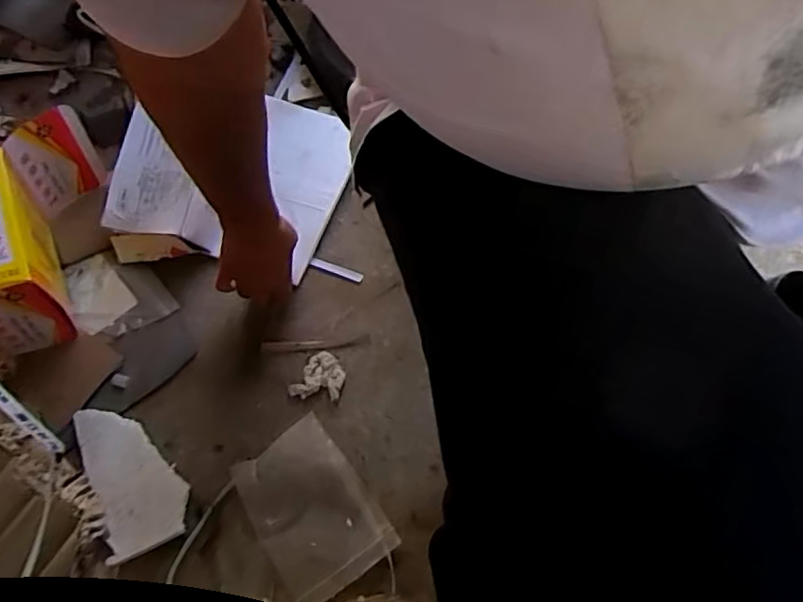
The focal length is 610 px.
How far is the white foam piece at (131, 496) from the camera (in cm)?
65.8
